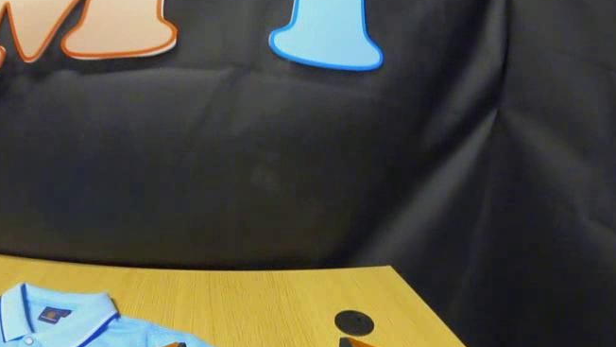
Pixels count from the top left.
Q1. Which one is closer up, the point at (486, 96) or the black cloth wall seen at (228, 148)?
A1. The black cloth wall seen at (228, 148) is closest.

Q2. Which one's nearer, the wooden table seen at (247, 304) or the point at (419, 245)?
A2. Looks like the wooden table seen at (247, 304).

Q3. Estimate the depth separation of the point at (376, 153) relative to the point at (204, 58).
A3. by 13.1 centimetres

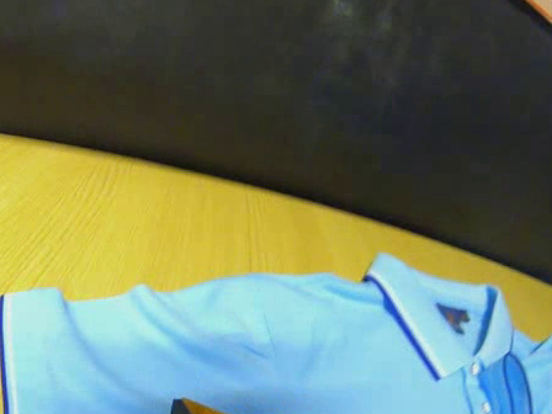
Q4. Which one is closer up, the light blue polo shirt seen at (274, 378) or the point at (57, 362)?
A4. The point at (57, 362) is closest.

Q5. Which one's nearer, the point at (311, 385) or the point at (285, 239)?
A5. Looks like the point at (311, 385).

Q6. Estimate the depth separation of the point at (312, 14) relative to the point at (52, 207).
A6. by 4.2 centimetres

